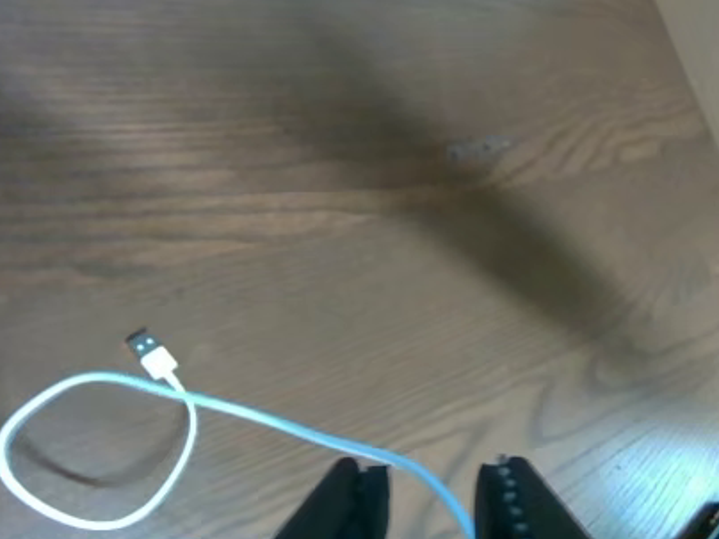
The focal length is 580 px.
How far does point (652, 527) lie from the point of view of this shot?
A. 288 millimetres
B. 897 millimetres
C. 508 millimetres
C
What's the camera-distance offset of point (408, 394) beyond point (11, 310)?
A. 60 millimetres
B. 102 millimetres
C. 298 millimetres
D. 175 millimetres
B
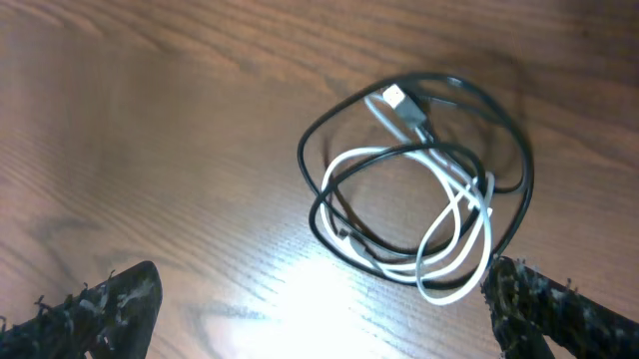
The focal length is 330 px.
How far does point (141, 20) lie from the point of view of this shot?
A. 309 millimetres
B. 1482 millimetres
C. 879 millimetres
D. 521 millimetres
A
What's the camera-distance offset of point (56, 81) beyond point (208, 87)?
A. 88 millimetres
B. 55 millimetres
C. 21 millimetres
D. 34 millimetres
B
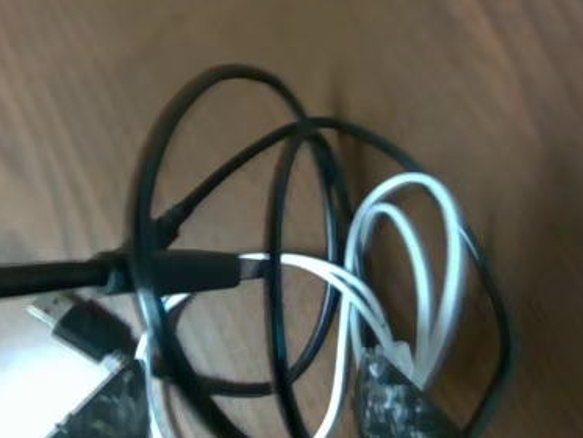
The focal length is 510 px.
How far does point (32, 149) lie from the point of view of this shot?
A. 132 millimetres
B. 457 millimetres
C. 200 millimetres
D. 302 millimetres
C
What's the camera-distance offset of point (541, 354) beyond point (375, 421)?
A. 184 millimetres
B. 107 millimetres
B
